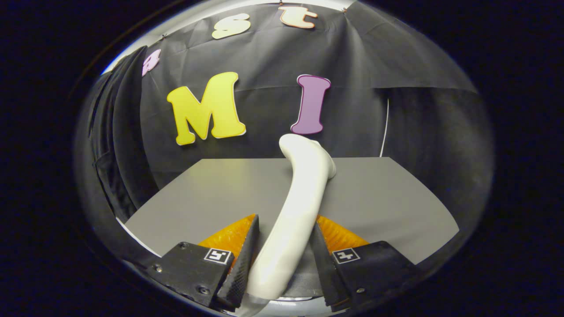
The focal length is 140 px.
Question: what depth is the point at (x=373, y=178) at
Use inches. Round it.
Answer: ~9 inches

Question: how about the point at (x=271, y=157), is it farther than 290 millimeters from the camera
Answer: yes

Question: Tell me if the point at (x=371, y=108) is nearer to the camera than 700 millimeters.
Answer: yes

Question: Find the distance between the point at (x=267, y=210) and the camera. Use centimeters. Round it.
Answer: ~18 centimeters

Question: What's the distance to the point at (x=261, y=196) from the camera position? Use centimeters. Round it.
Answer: ~21 centimeters

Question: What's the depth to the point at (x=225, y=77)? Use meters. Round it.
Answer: ~0.44 meters

